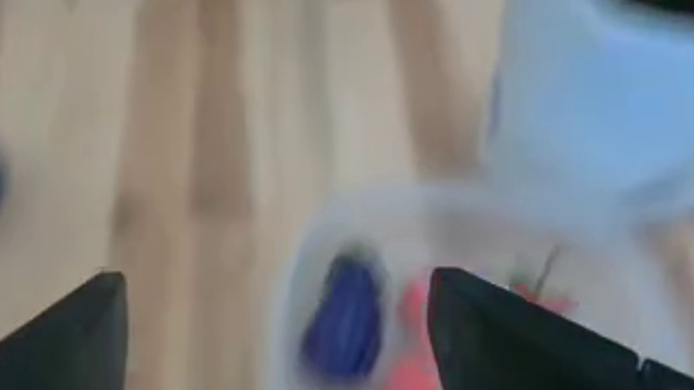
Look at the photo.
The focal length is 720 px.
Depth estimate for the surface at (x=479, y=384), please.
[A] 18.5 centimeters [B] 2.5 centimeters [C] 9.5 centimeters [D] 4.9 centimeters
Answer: [C] 9.5 centimeters
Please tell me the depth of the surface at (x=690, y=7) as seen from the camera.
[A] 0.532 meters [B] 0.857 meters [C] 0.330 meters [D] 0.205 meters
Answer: [C] 0.330 meters
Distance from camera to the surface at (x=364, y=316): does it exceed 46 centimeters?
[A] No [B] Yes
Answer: [A] No
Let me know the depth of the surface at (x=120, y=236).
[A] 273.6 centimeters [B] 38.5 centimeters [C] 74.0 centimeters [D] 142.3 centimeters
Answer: [B] 38.5 centimeters
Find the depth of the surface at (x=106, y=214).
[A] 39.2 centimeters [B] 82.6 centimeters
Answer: [A] 39.2 centimeters
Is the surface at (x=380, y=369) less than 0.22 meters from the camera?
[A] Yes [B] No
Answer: [B] No
